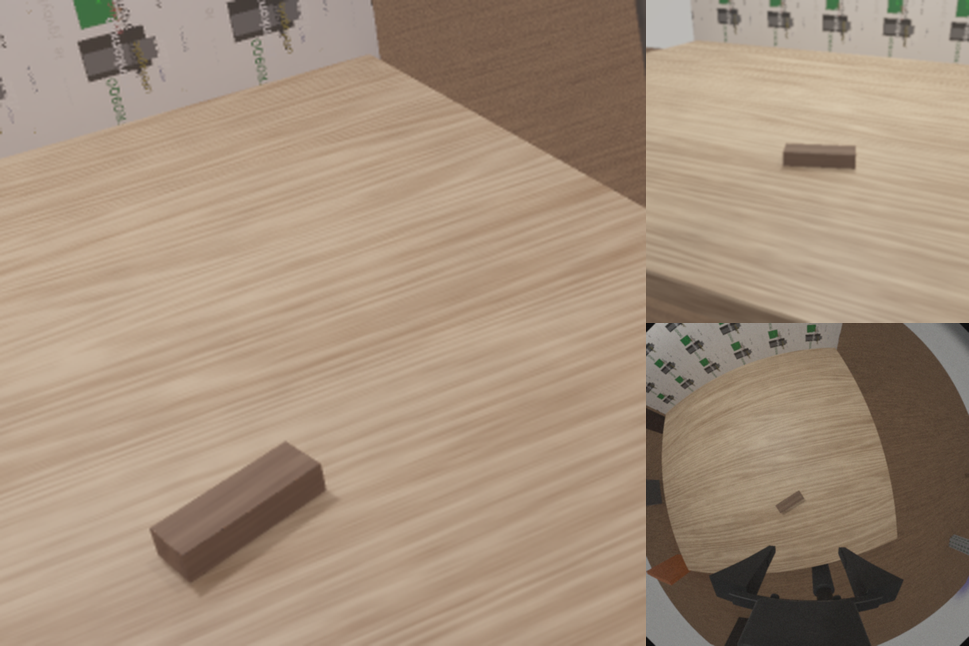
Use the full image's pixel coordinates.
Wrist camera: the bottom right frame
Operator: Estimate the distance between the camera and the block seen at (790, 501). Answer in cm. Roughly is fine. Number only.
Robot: 44
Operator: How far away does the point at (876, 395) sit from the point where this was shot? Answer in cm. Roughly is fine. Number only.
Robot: 138
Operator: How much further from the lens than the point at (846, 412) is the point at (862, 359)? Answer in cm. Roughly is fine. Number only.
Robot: 92
